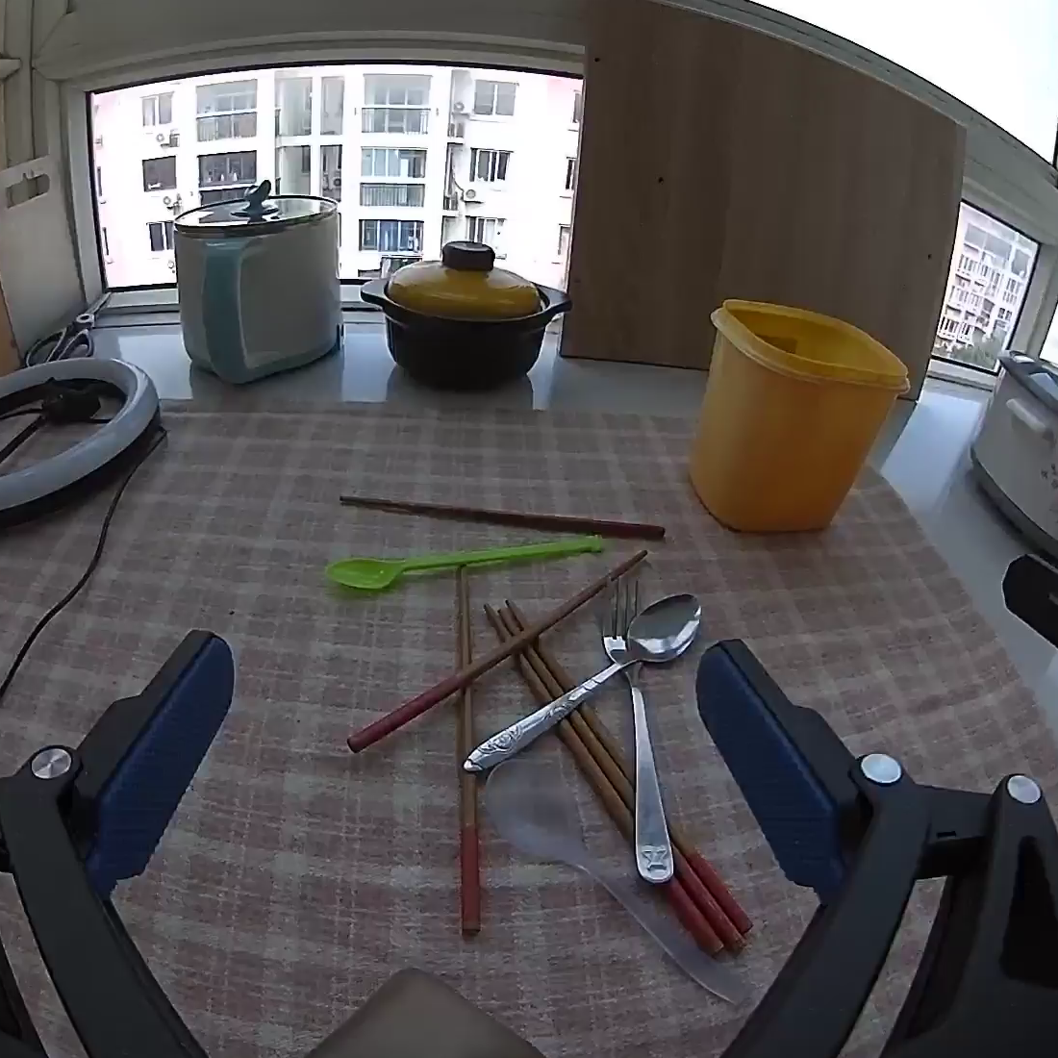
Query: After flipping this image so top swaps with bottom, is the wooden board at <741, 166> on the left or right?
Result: right
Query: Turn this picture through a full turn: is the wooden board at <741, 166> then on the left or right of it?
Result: right
